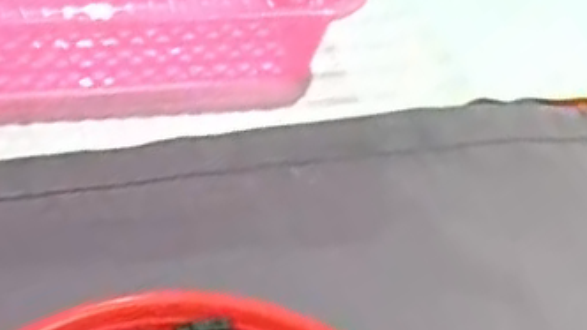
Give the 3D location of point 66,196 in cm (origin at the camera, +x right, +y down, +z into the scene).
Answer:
(-12.6, 1.8, 56.8)

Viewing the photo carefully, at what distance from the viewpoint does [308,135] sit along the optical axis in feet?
2.04

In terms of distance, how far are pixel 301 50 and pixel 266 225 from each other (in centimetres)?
13.0

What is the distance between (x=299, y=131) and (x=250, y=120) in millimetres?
31

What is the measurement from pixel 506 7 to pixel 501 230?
0.710 ft

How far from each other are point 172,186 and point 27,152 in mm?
92

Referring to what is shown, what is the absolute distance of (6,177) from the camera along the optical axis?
0.58 metres

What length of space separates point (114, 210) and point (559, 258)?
243 mm

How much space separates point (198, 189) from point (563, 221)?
20.4cm

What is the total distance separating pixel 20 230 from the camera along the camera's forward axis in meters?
0.55

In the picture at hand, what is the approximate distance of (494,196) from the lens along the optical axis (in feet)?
2.00

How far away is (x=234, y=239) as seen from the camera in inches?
22.21

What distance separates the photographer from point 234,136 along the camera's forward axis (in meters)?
0.61

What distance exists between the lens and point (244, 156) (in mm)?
605

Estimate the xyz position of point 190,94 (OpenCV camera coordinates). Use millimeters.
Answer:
(-64, -44, 644)

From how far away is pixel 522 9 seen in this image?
75.4 cm

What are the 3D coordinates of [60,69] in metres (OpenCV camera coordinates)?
(-0.139, -0.057, 0.610)

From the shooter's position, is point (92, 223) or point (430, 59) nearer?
point (92, 223)

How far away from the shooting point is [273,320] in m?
0.50
